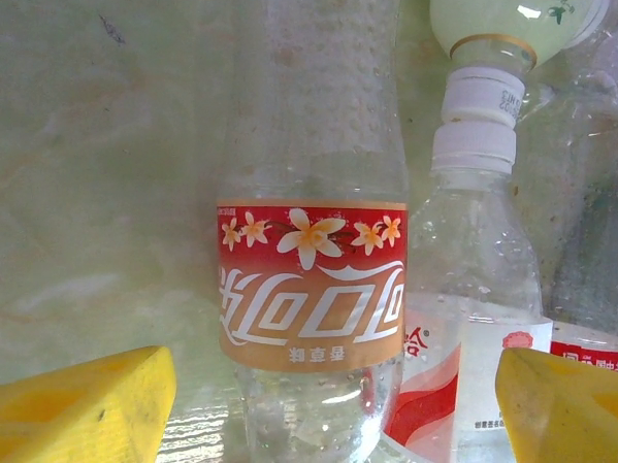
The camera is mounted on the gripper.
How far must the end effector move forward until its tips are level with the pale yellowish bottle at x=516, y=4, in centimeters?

10.2 centimeters

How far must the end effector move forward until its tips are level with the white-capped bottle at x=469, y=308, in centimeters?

3.8 centimeters

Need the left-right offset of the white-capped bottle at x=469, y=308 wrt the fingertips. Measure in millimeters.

right 46 millimeters

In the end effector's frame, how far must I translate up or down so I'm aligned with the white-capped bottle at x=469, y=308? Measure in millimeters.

down 23 millimeters

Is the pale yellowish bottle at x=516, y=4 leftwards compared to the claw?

nope

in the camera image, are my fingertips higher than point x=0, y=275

nope

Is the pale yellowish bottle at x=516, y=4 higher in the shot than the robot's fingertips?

yep

